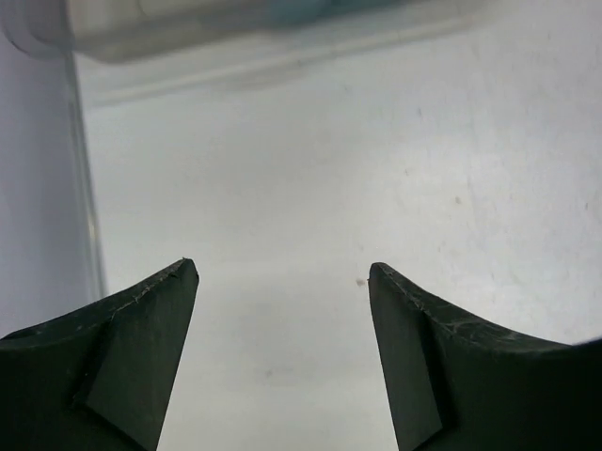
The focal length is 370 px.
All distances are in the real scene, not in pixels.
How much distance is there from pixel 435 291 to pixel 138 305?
0.273 m

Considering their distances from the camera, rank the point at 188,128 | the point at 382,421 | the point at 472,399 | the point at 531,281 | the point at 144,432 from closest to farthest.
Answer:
the point at 472,399 → the point at 144,432 → the point at 531,281 → the point at 382,421 → the point at 188,128

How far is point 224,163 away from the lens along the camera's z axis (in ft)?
1.162

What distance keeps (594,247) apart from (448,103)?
0.537 feet

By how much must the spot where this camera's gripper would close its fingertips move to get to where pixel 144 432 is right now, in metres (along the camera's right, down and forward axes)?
(-0.037, 0.041, -0.046)

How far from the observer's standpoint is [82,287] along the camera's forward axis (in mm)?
385

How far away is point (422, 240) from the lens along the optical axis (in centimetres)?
31.7

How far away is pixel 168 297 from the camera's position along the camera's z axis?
0.122 meters

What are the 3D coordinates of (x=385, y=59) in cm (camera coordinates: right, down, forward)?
(8.0, -14.9, 32.3)

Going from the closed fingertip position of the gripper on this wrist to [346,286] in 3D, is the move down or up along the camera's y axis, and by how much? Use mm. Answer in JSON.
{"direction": "down", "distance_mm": 34}

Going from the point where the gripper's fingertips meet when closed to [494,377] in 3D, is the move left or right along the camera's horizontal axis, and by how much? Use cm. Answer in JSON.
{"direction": "right", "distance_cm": 3.6}

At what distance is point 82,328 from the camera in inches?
3.15

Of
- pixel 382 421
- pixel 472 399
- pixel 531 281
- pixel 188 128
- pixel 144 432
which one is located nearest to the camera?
pixel 472 399

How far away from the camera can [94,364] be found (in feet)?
0.255

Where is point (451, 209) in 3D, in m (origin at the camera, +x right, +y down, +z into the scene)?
(0.134, -0.016, 0.312)

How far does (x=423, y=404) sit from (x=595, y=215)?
29.6 centimetres

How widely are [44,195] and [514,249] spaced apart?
441mm

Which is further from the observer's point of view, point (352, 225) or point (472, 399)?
point (352, 225)

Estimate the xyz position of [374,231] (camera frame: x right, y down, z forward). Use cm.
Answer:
(7.1, 0.2, 32.5)

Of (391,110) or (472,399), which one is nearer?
(472,399)

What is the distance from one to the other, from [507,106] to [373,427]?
11.73 inches

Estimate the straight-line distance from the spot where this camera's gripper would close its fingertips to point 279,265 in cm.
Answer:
19.5

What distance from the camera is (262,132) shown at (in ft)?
1.135

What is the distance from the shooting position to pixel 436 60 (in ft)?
1.030

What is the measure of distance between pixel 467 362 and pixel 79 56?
1.504 feet

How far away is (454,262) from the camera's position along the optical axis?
1.022 feet

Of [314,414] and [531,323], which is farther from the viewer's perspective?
[314,414]
